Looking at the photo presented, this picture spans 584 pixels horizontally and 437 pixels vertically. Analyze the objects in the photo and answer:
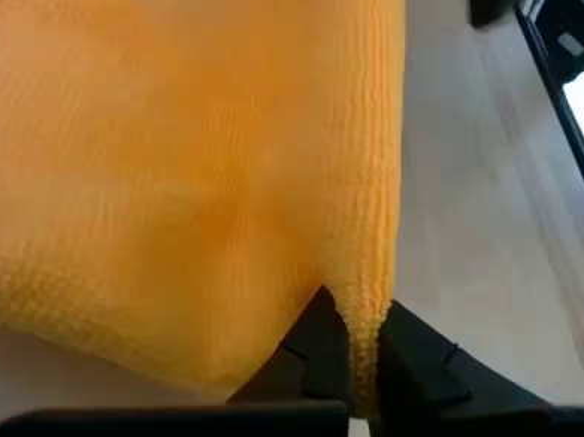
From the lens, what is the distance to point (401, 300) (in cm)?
16.4

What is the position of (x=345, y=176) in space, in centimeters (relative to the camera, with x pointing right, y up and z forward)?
(1.1, 0.9, 10.1)

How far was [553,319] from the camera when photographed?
22.0cm

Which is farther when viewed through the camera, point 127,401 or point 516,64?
point 516,64

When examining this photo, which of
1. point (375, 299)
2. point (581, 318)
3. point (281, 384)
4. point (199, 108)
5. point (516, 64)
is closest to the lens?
point (281, 384)

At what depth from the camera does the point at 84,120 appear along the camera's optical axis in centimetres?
12.4

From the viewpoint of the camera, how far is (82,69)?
13.2cm

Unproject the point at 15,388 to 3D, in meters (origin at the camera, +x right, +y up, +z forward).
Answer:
(-0.051, -0.032, 0.090)

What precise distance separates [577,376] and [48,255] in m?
0.217

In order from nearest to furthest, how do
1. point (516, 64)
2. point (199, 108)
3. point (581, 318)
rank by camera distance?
point (199, 108) < point (581, 318) < point (516, 64)

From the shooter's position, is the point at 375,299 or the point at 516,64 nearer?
the point at 375,299

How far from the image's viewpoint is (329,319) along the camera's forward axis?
0.084 meters

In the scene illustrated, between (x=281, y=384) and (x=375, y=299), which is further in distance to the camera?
(x=375, y=299)

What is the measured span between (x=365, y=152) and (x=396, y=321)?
0.124 ft

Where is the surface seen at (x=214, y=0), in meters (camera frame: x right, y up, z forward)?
(-0.027, 0.077, 0.171)

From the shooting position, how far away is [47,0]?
0.445 ft

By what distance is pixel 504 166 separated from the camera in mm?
265

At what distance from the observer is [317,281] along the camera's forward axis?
101 millimetres

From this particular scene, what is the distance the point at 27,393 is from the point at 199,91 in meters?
0.096

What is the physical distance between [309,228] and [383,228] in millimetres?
17

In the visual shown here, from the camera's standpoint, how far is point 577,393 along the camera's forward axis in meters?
0.203

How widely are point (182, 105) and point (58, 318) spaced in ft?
0.242

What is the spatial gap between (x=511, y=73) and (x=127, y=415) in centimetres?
37.3
